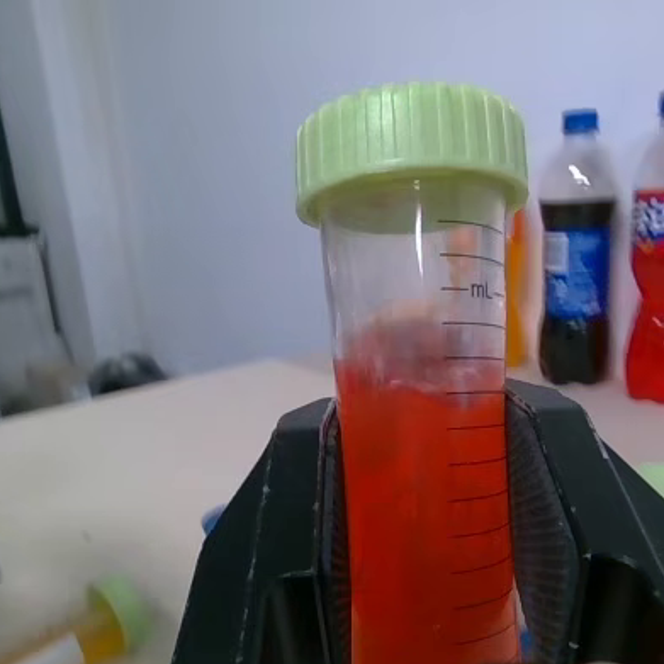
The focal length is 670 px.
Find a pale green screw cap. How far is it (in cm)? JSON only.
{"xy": [416, 128], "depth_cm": 7.8}
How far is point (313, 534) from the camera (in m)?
0.07
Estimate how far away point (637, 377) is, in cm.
58.1
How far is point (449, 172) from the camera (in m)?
0.08
